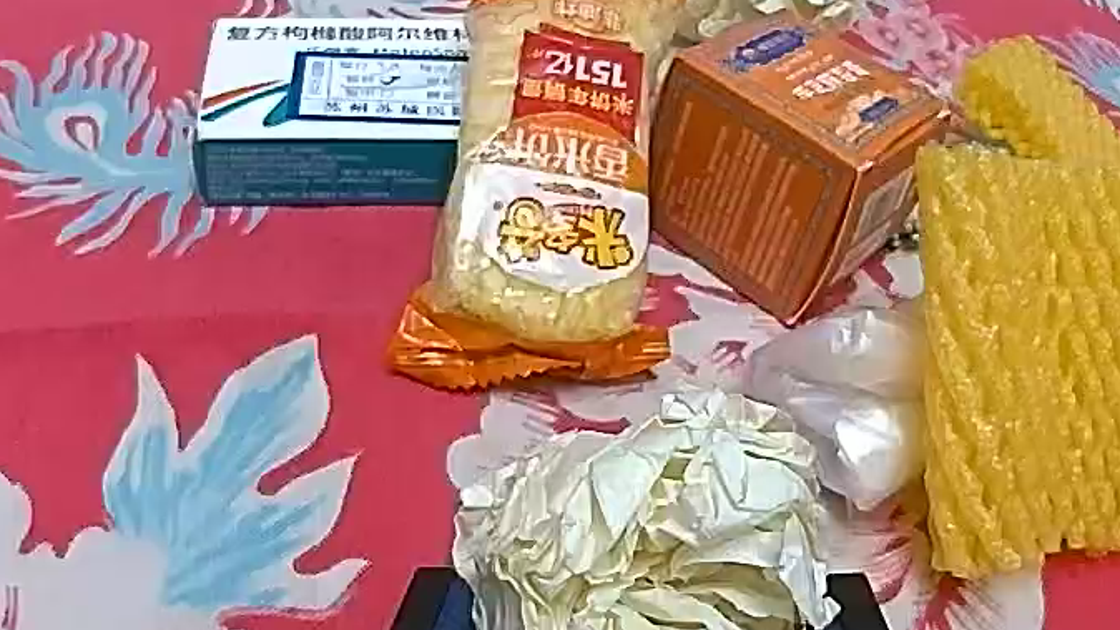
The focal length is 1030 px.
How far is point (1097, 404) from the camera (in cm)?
18.3
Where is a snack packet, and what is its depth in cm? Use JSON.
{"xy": [539, 250], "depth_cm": 18.7}
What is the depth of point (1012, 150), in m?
0.252
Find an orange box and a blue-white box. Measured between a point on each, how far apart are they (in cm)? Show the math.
Orange box: at (778, 175), depth ≈ 20.6 cm
Blue-white box: at (318, 113), depth ≈ 20.9 cm
Gap in the image plane ≈ 9.8 cm
Depth gap = 20.9 − 20.6 = 0.3 cm
Straight-line distance = √(gap in the image plane² + depth gap²) = √(9.8² + 0.3²) = 9.8 cm
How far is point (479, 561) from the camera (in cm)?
11.0
